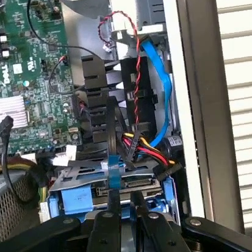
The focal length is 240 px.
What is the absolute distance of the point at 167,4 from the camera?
0.665ft

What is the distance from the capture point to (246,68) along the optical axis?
15.61 inches

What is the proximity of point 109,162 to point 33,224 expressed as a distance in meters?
0.158

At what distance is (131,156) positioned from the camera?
0.579ft

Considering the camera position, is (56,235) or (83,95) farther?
(83,95)

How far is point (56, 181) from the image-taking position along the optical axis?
9.40 inches

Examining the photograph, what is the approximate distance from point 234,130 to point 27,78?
330 millimetres

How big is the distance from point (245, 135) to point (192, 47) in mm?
252

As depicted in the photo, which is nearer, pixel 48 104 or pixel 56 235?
pixel 56 235

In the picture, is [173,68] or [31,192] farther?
[31,192]

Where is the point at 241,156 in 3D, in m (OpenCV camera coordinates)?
(0.186, 0.049, 0.401)

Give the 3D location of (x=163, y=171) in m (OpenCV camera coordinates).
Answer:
(0.031, 0.039, 0.207)

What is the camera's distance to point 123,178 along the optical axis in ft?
0.760

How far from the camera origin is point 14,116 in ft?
1.077

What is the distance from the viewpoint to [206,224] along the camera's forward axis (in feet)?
0.341

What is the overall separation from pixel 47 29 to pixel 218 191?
0.989ft

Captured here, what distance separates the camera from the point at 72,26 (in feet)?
1.158
